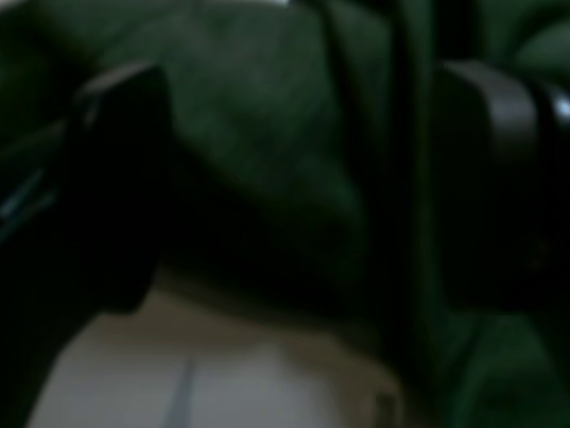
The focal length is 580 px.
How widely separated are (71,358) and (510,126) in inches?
5.13

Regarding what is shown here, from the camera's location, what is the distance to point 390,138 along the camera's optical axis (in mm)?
162

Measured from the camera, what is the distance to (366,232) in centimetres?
16.1

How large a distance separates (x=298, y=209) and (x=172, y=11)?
2.60 inches

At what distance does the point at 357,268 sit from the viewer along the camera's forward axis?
0.16m

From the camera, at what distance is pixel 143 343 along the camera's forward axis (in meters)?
0.17

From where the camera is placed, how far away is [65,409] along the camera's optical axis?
0.520 feet

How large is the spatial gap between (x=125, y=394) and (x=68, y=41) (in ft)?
0.31

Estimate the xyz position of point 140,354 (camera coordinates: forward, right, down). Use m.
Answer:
(0.164, -0.039, 0.038)

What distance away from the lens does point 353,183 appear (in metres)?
0.16

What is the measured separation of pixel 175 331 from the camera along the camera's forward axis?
0.17 m

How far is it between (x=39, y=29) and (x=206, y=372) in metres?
0.10

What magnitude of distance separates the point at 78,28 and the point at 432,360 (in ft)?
0.43

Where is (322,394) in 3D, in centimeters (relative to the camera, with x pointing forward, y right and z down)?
(17.1, 1.1, 5.1)

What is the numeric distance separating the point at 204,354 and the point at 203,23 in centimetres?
9.3

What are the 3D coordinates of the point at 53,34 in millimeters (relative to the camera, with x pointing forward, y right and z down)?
(149, -60, -47)

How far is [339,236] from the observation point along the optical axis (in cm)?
15.9

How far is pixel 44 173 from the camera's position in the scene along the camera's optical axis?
0.269 feet
